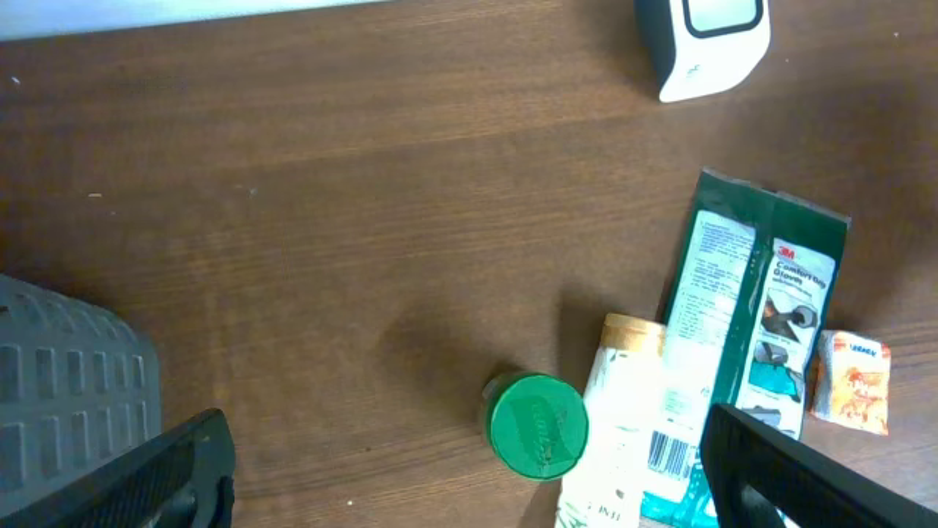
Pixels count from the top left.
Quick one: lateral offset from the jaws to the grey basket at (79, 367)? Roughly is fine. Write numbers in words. Twenty-one centimetres left.
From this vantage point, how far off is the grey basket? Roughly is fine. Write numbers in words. Twenty-six centimetres.
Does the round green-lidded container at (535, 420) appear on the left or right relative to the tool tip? Right.
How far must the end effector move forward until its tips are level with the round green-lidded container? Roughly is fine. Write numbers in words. Sixteen centimetres.
